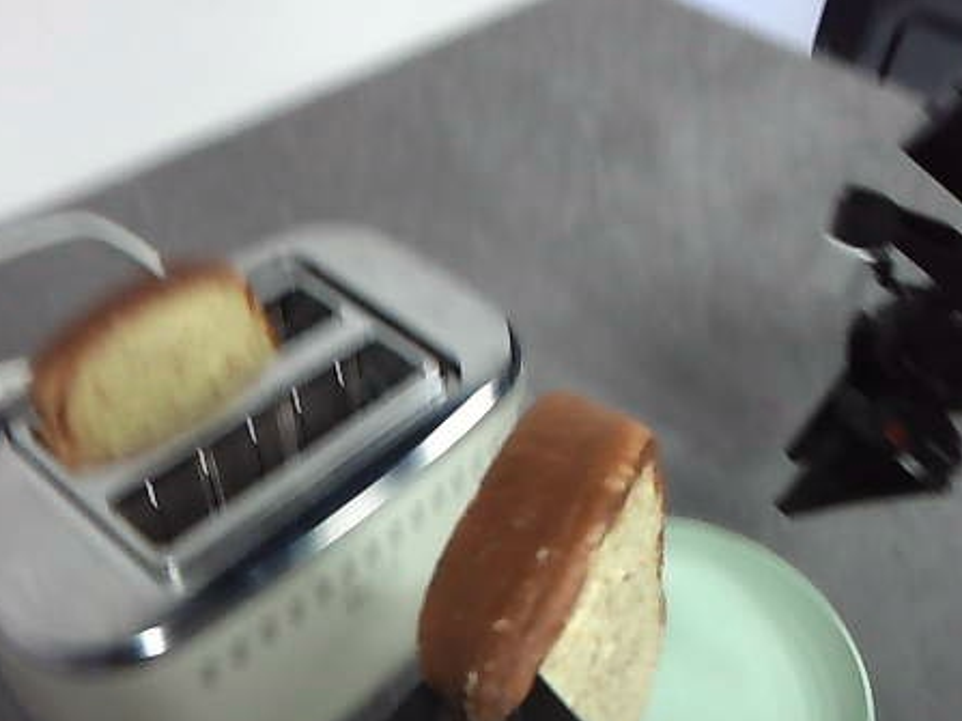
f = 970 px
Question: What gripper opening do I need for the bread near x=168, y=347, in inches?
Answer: Roughly 2.4 in

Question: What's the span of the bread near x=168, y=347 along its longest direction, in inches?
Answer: Roughly 3.9 in

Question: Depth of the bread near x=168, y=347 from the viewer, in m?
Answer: Roughly 0.399 m

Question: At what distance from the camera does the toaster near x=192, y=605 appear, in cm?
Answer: Roughly 34.8 cm

